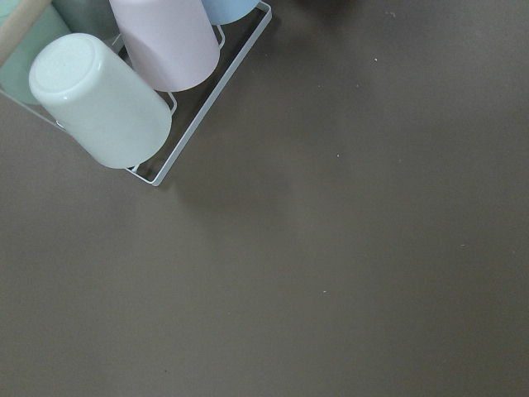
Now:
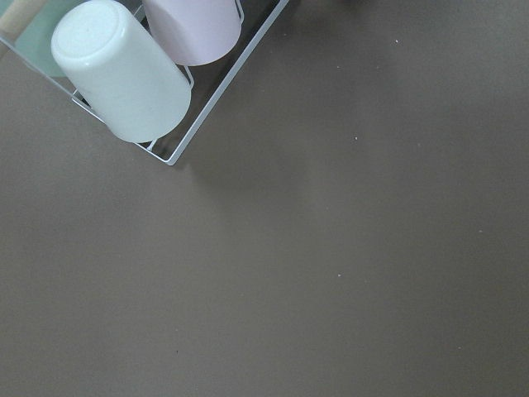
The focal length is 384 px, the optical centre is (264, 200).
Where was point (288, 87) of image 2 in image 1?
[271, 106]
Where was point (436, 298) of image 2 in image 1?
[420, 313]
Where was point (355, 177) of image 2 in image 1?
[337, 194]
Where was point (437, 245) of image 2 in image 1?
[419, 260]
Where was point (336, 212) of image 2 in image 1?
[320, 230]
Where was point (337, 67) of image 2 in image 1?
[318, 86]
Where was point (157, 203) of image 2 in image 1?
[143, 224]
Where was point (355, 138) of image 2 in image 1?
[337, 156]
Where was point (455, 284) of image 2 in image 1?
[437, 298]
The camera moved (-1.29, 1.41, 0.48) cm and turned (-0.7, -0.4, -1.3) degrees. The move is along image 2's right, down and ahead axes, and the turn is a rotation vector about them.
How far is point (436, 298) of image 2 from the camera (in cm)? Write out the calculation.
Same point in image 1: (420, 313)
Lens distortion: small
With the camera's turn undone = (420, 313) rotated by (0.7, 0.4, 1.3) degrees = (420, 312)
Shift in x = 420 − 436 = -16 px
Pixels from centre = 420 − 264 = 156 px
Depth = (focal length × move right − pixels from centre × move ahead) / shift = (384 × (-1.29) − 156 × 0.48) / (-16) = (-495.36 − 74.88) / (-16) = -570.24 / (-16) = 35.6 cm
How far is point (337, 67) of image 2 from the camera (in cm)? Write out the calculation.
Same point in image 1: (318, 86)
Lens distortion: small
With the camera's turn undone = (318, 86) rotated by (0.7, 0.4, 1.3) degrees = (324, 82)
Shift in y = 82 − 67 = 15 px
Pixels from centre = 82 − 200 = -118 px
Depth = (focal length × move down − pixels from centre × move ahead) / shift = (384 × 1.41 − (-118) × 0.48) / 15 = (541.44 − (-56.64)) / 15 = 598.08 / 15 = 39.9 cm
